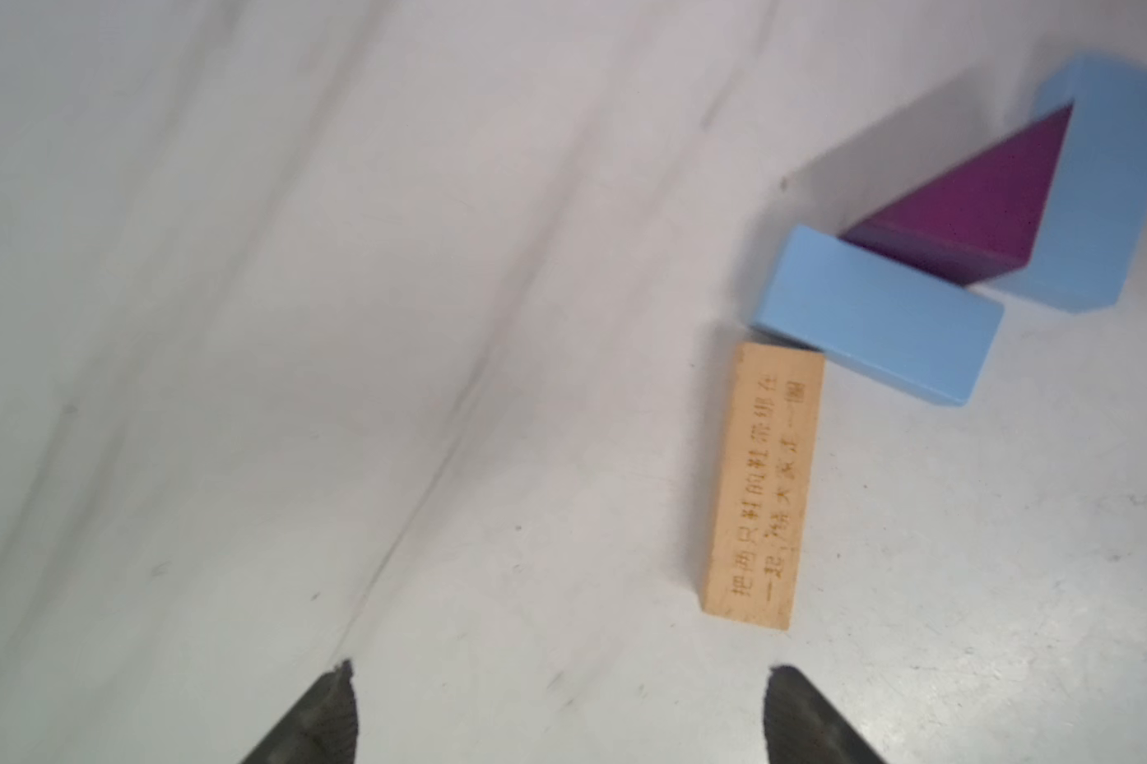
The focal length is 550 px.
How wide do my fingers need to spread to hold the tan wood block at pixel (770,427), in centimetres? 2.3 cm, roughly.
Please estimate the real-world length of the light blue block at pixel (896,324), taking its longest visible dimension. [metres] Probably 0.057 m.
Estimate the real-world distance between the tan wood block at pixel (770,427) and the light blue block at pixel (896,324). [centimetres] Just about 4.1 cm.
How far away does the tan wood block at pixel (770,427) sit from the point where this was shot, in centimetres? 15.0 cm or so.
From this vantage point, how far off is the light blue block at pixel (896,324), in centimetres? Estimated at 14.6 cm.
